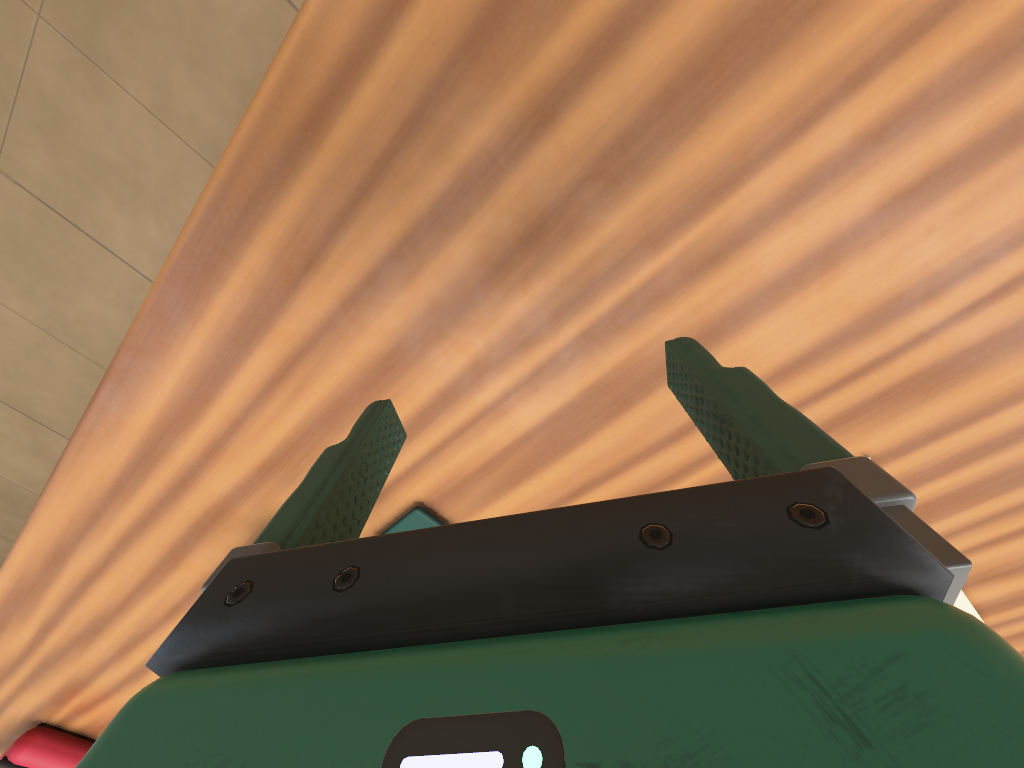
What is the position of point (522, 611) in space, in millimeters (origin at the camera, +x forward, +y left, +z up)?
(50, -1, -31)

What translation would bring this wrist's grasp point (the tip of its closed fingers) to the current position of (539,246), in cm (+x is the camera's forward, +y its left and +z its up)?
(11.4, -1.4, 10.2)

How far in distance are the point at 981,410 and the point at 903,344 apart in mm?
108

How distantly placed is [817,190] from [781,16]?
0.099m

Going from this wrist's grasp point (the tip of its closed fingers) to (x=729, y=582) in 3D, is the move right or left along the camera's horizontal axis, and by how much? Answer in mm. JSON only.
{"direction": "right", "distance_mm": 22}

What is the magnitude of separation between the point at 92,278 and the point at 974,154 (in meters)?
1.692

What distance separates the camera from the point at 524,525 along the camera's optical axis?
6.3 cm

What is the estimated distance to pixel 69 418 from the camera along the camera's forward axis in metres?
1.289

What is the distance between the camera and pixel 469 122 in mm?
234

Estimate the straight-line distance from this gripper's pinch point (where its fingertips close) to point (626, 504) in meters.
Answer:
0.093

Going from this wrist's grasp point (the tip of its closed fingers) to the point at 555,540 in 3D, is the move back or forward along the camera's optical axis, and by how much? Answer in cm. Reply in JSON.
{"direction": "back", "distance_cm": 9.4}

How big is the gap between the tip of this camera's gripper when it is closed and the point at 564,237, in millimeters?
157

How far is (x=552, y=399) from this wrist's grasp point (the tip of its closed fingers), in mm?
176

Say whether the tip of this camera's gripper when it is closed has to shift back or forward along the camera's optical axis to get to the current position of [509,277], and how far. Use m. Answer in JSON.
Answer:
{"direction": "forward", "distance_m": 0.125}

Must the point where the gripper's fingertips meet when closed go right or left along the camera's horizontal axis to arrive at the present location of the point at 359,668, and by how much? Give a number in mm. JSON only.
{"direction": "left", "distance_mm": 25}

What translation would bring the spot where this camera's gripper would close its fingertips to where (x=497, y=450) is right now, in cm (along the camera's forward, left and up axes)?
(20.1, 1.9, -6.0)

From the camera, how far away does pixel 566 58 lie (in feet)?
0.715

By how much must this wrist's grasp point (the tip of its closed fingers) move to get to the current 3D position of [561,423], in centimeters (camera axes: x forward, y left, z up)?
(18.4, -3.9, -3.2)

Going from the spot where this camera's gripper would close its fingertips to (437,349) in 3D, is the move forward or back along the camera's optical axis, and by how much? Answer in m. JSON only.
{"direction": "forward", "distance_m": 0.155}

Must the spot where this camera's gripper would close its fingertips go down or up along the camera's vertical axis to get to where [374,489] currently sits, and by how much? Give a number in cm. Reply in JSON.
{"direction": "down", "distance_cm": 3.3}
